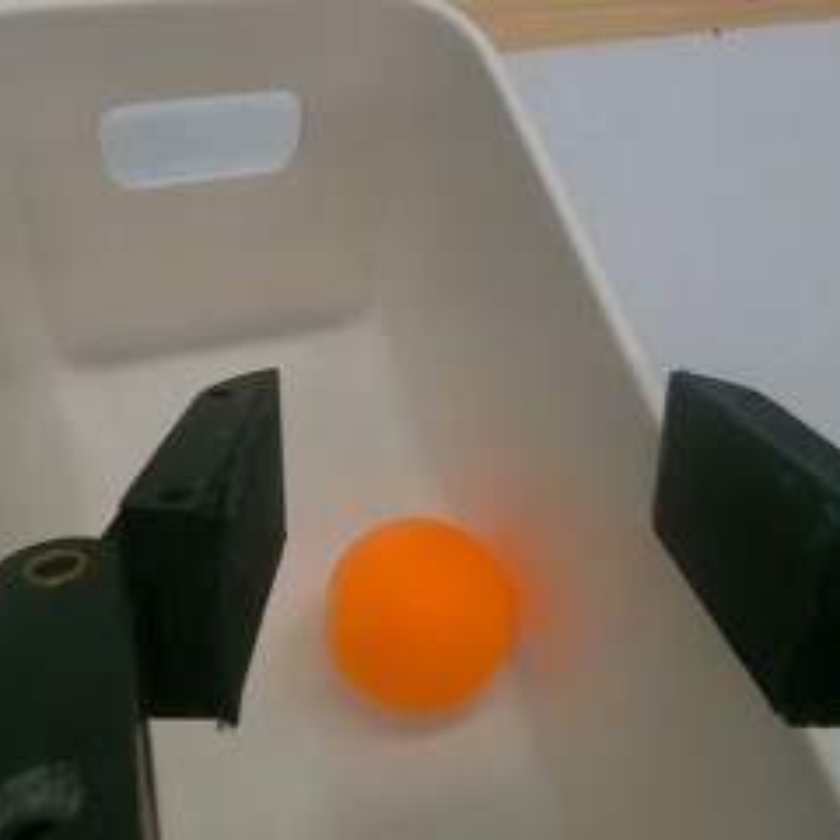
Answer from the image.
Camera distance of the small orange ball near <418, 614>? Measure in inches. The small orange ball near <418, 614> sits about 7 in away.
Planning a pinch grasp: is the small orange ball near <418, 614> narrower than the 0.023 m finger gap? Nope.
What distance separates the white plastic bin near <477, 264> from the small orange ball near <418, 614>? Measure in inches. Best guess: 3 in.
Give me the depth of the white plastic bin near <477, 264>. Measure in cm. About 16 cm from the camera.
